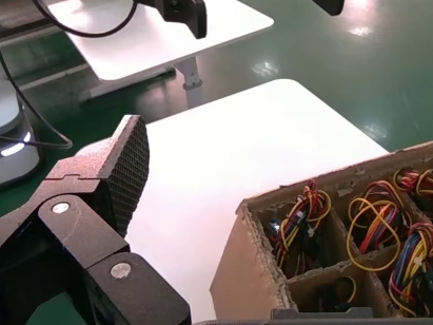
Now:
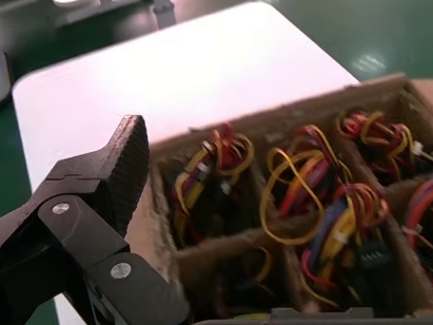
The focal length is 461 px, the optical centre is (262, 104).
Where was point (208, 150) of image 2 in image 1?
[302, 200]
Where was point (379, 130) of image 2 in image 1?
[430, 183]
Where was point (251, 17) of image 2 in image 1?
[281, 92]
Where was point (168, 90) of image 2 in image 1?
[215, 157]
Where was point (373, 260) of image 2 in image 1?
out of view
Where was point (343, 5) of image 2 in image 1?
[349, 78]
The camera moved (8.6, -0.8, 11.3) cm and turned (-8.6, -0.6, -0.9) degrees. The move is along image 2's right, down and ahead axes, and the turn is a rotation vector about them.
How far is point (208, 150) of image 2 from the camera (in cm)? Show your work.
Match in image 1: (302, 200)
Lens distortion: small
With the camera's turn undone = (302, 200) rotated by (8.6, 0.6, 0.9) degrees = (305, 130)
Shift in x = 305 − 208 = 97 px
Pixels from centre = 305 − 262 = 43 px
Depth = (focal length × move right − pixels from centre × move ahead) ÷ shift = (461 × 8.6 − 43 × 11.3) ÷ 97 = (3964.6 − 485.9) ÷ 97 = 3478.7 ÷ 97 = 35.9 cm
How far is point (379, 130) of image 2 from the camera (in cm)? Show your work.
Match in image 1: (430, 183)
Lens distortion: small
With the camera's turn undone = (430, 183) rotated by (8.6, 0.6, 0.9) degrees = (432, 116)
Shift in x = 432 − 379 = 53 px
Pixels from centre = 432 − 262 = 170 px
Depth = (focal length × move right − pixels from centre × move ahead) ÷ shift = (461 × 8.6 − 170 × 11.3) ÷ 53 = (3964.6 − 1921) ÷ 53 = 2043.6 ÷ 53 = 38.6 cm
